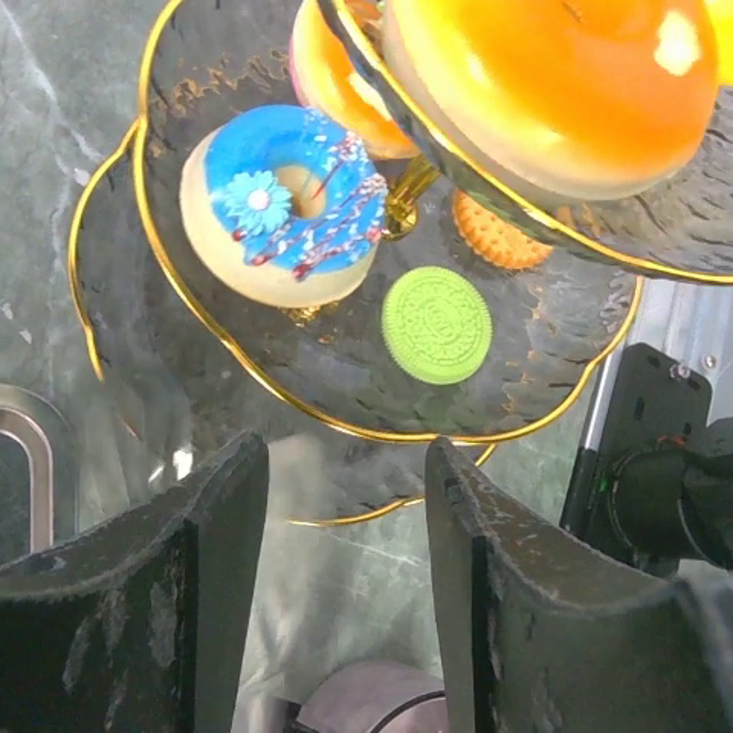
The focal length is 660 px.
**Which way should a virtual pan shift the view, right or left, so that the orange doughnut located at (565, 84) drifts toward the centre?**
right

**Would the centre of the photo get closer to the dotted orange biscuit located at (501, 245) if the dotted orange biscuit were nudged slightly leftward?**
yes

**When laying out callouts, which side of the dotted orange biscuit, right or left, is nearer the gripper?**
left

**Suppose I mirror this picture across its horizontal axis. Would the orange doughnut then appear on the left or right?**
right

